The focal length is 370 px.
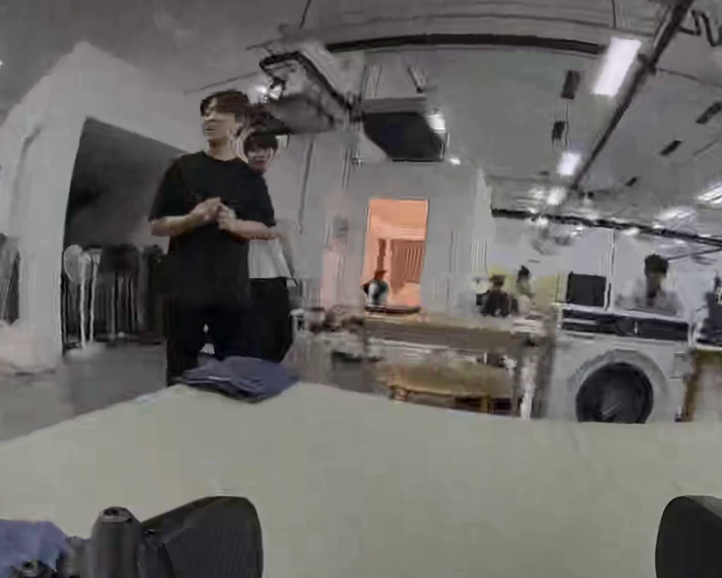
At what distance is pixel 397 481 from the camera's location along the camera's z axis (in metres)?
0.55

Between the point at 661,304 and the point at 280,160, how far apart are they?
608.5cm

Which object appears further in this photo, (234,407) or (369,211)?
(369,211)

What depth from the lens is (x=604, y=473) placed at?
20.68 inches

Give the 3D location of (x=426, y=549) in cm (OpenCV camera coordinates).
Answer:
(6.5, 32.3, 37.9)

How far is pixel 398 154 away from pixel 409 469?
6417 mm

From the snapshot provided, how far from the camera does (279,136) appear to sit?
6.56m

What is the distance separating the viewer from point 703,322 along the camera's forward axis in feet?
4.91

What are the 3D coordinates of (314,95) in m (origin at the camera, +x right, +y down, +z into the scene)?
(-0.933, -3.241, 5.774)

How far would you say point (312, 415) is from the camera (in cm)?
82.7

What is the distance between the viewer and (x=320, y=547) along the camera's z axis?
38.4 centimetres

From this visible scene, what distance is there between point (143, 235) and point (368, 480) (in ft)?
18.92

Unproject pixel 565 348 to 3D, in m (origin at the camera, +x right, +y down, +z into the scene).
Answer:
(0.796, 0.228, 1.279)

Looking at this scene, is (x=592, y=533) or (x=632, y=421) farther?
(x=632, y=421)

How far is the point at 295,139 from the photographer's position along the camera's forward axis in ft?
21.87

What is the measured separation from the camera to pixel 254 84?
18.730 ft

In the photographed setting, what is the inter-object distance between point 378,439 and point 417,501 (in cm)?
22.9

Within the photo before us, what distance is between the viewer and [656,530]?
0.33 m

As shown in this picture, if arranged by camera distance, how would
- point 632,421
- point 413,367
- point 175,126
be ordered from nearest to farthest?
point 632,421 < point 413,367 < point 175,126

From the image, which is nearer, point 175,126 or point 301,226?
point 175,126

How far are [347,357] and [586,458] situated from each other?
3.78 m

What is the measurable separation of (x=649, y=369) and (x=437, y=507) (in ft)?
4.08

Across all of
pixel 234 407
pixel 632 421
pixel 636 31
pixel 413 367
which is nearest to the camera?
pixel 234 407
